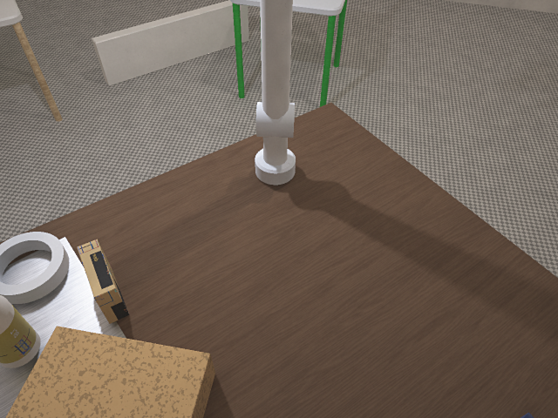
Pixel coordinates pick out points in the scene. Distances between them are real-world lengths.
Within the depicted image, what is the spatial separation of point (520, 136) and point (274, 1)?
1687 mm

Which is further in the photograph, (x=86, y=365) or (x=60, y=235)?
(x=60, y=235)

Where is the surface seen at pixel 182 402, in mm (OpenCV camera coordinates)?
(-101, 203, 460)

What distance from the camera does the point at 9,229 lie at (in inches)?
59.20

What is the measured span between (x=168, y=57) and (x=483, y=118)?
1.503 metres

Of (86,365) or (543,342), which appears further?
(543,342)

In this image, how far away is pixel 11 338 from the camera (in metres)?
0.506

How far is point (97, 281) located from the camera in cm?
54.5

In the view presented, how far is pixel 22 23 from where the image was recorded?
2.480 m

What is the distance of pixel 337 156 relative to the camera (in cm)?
80.7

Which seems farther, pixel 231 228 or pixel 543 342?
pixel 231 228

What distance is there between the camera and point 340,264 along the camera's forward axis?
0.650 metres

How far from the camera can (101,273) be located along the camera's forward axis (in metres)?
0.554

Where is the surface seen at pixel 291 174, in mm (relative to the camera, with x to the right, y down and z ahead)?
(22, -59, 753)

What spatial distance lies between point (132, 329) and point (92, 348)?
3.23 inches

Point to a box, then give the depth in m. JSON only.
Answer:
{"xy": [102, 281], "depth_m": 0.545}

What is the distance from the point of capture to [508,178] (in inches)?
66.71

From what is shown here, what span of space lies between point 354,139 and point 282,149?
0.190m
